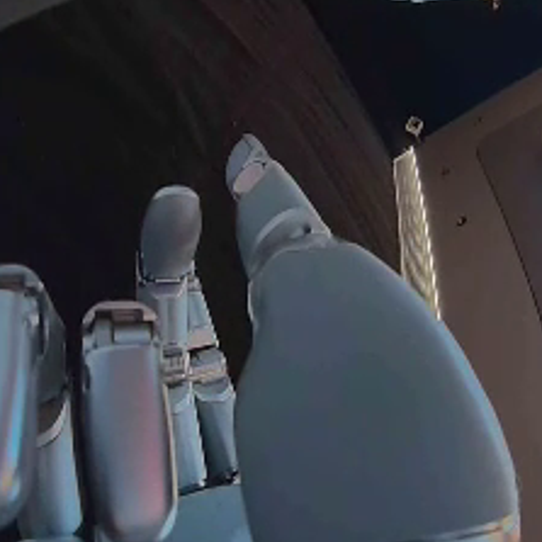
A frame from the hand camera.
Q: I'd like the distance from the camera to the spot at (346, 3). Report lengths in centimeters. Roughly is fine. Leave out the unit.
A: 220
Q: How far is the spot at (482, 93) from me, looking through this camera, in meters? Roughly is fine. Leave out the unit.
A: 2.28
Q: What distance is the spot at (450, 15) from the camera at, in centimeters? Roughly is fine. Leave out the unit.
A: 202
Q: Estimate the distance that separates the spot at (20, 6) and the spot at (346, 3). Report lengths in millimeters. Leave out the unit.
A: 2582
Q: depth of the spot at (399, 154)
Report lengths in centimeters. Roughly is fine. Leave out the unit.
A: 289
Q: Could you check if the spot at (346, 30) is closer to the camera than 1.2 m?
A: no
